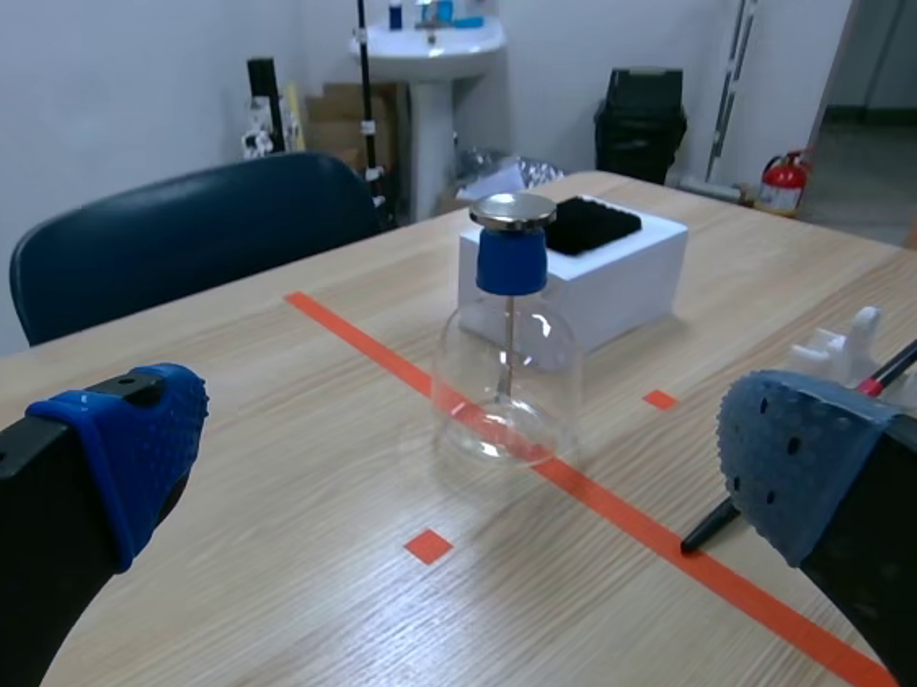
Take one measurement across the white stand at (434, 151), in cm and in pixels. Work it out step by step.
Physical span ~ 17.3 cm
Edges: (412, 151), (455, 151)
Span in pixels = 455 - 412 = 43 px
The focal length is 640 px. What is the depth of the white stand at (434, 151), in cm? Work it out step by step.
Depth = focal length * physical span / span in pixels = 640 * 17.3 / 43 = 257.5 cm
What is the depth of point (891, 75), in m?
3.971
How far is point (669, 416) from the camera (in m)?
0.441
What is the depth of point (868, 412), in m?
0.080
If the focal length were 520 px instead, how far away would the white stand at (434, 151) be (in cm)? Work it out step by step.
Depth = focal length * physical span / span in pixels = 520 * 17.3 / 43 = 209.2 cm
